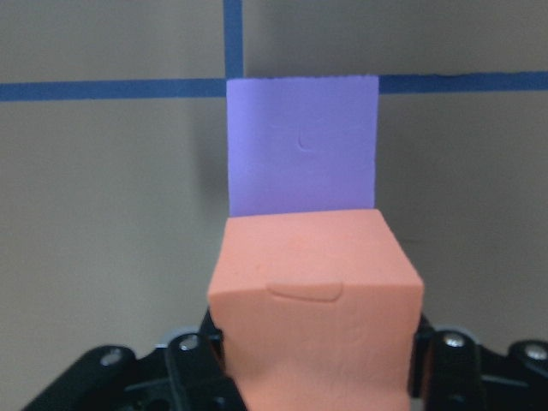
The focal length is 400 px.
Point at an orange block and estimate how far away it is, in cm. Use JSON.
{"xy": [314, 293], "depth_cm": 11.7}
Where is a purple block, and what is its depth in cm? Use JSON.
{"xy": [303, 133], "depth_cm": 15.7}
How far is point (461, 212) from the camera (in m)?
0.222
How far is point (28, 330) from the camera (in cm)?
24.4
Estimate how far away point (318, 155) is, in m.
0.159
